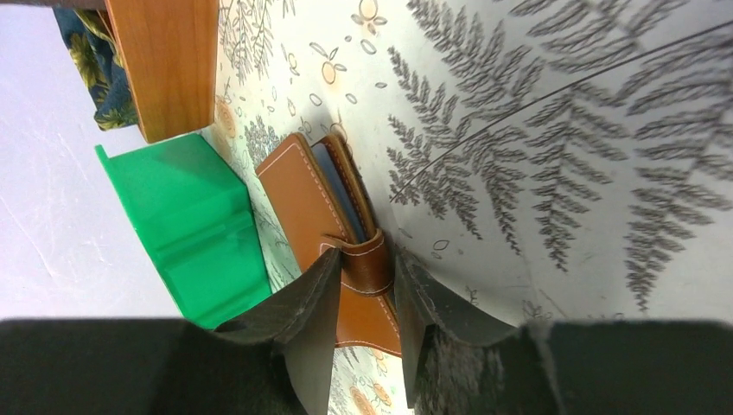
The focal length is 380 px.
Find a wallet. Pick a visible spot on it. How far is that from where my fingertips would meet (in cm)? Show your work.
Where the fingertips would meet: pixel (368, 257), depth ≈ 14.9 cm
Wallet: pixel (309, 176), depth ≈ 14.9 cm
Forward = object depth − fingertip depth = 14.9 − 14.9 = 0.0 cm
Right of the fingertips ≈ -2.3 cm
Down from the fingertips ≈ -3.2 cm
Total distance = √(forward² + right² + down²) = √(0.0² + (-2.3)² + (-3.2)²) = 3.9 cm
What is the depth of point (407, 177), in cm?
12.8
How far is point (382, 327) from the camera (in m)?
0.158
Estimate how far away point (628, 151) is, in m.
0.071
